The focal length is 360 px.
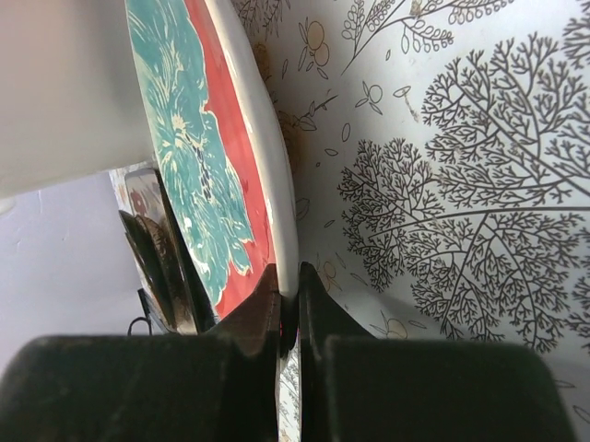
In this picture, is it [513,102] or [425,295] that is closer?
[513,102]

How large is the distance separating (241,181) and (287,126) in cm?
3.5

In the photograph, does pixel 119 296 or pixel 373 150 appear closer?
pixel 373 150

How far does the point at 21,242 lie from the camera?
2.527 ft

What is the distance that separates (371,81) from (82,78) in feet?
0.82

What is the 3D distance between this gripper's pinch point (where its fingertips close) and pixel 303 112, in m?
0.07

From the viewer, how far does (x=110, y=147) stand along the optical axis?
0.31 meters

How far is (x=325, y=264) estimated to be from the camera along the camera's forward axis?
0.17m

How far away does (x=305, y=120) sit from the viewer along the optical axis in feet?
0.50

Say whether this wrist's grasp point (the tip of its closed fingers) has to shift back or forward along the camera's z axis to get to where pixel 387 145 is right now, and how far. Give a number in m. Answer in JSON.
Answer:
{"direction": "back", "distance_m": 0.030}

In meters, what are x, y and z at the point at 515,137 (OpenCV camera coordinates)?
(0.052, -0.021, 0.085)

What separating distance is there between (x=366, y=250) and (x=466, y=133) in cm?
6.1

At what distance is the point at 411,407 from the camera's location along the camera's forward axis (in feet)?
0.10

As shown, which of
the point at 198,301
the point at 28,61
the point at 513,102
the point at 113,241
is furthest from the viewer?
the point at 113,241

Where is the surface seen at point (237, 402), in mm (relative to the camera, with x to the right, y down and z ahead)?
(-8, 23, 47)

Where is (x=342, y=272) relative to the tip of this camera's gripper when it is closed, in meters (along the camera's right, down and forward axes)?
(0.022, 0.002, 0.010)

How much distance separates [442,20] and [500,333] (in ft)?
0.28

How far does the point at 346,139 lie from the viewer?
0.442 ft

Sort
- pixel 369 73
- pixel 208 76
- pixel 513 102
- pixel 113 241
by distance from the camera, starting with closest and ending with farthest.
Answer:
pixel 513 102, pixel 369 73, pixel 208 76, pixel 113 241

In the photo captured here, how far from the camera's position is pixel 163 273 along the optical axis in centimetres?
37.3

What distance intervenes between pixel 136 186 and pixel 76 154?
0.17 metres

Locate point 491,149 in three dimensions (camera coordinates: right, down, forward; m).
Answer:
(0.050, -0.019, 0.091)

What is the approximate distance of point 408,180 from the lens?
0.12 m

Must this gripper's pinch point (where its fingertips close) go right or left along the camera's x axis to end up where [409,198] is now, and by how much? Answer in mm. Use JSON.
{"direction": "right", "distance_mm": 38}

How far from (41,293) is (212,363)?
0.95 m

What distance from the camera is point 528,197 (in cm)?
8.7

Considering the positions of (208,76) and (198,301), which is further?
(198,301)
